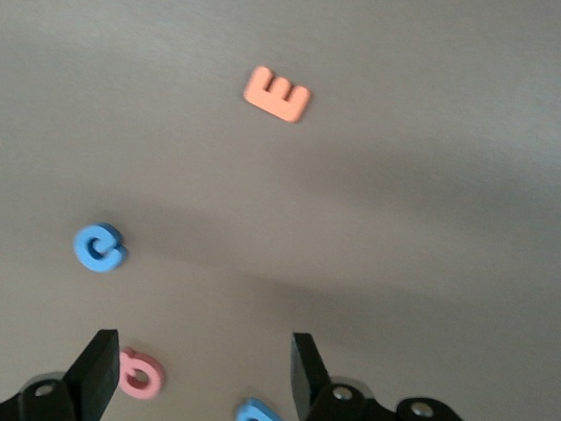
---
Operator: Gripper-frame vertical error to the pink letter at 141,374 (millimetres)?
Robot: down: 69 mm
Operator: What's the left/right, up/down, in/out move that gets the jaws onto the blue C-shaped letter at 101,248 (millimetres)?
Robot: left: 74 mm, then up: 26 mm, then forward: 104 mm
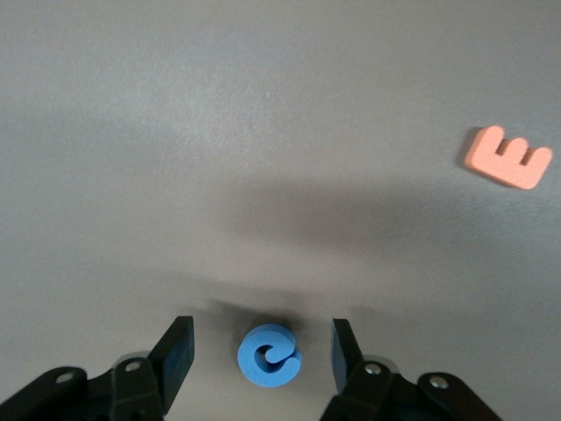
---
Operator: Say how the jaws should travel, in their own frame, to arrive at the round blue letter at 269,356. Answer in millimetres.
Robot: right: 3 mm, then down: 12 mm, then forward: 10 mm
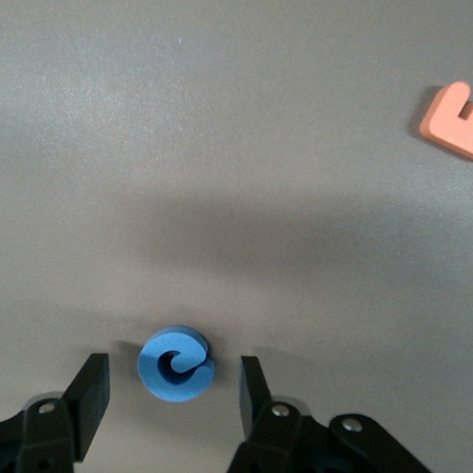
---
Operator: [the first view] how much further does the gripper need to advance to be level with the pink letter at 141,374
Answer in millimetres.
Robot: about 120 mm
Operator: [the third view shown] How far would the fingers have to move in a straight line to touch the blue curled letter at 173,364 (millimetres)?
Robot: about 10 mm
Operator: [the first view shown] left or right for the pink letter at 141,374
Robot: left
